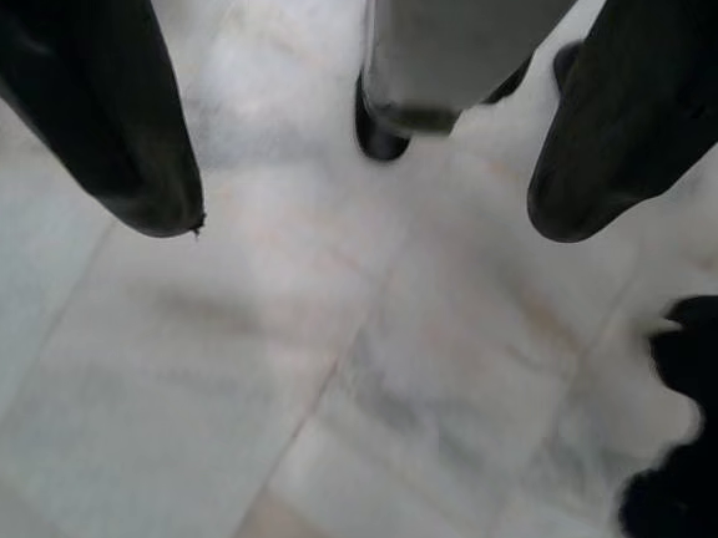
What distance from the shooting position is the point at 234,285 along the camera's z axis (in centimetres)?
61.3

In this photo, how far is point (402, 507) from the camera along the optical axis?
643mm

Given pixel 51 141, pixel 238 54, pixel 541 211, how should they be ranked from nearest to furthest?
pixel 51 141
pixel 541 211
pixel 238 54

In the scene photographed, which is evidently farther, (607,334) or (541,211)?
(607,334)

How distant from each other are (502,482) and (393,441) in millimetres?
155

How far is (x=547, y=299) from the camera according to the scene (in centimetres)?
62.3

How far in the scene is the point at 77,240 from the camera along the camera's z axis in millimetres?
608

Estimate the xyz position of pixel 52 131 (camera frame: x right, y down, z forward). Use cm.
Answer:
(-4.2, -1.9, 6.8)

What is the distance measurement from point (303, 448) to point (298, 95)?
17.24 inches

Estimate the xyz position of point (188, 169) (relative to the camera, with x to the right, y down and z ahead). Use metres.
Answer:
(-0.031, -0.018, 0.092)

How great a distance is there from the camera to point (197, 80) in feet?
1.93

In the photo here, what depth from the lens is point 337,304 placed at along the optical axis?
0.62m

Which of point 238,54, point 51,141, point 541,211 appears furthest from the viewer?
point 238,54

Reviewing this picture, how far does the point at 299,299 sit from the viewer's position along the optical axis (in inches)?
24.25

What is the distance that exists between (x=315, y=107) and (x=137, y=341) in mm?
362

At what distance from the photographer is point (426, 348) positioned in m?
0.62

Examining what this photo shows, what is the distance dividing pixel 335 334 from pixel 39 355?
1.220 feet

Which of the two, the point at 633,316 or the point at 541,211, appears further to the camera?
the point at 633,316

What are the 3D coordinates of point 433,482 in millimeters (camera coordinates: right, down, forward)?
(96, 276, 641)

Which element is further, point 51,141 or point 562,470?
point 562,470

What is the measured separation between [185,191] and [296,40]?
557 millimetres

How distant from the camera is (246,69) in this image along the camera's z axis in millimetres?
587

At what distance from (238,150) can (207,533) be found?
0.49 m
